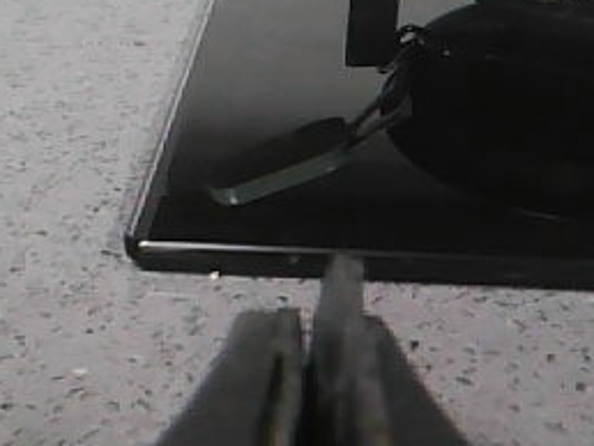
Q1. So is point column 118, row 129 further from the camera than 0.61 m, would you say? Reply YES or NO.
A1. NO

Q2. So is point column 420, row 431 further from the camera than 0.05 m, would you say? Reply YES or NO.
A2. YES

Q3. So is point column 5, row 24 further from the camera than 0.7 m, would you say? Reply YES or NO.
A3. NO

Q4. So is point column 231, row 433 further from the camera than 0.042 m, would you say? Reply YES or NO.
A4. YES

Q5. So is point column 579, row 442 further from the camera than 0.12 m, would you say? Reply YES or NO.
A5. YES

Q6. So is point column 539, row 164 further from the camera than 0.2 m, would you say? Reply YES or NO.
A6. YES

